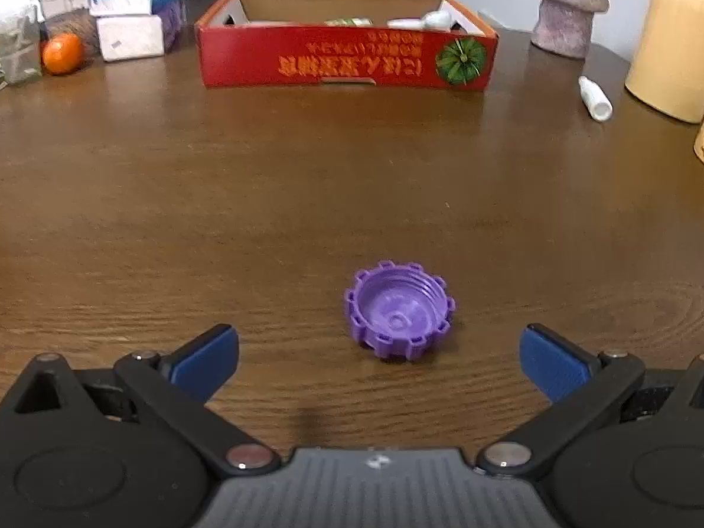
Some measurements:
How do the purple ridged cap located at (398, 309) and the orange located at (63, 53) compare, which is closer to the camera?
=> purple ridged cap
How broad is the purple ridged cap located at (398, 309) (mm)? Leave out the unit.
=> 54
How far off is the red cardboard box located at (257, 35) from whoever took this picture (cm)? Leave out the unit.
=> 41.8
